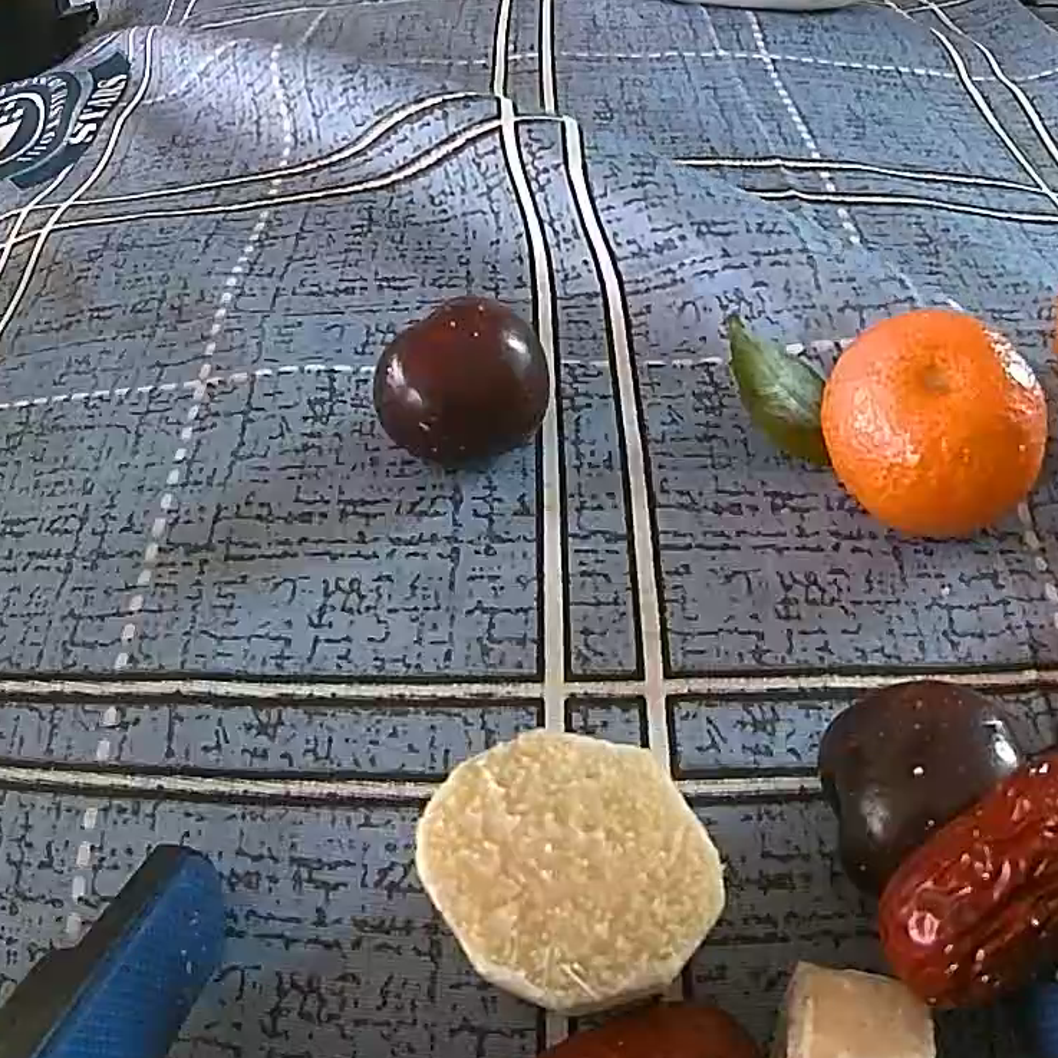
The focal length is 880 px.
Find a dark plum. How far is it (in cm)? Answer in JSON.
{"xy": [462, 378], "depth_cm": 13.8}
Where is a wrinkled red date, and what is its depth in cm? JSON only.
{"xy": [998, 896], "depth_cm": 7.7}
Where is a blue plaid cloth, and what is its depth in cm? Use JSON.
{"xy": [160, 597], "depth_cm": 13.6}
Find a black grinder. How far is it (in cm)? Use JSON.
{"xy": [16, 22], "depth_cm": 26.5}
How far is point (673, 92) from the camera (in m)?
0.23
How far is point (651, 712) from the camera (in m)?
0.13
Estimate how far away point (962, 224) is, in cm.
19.3
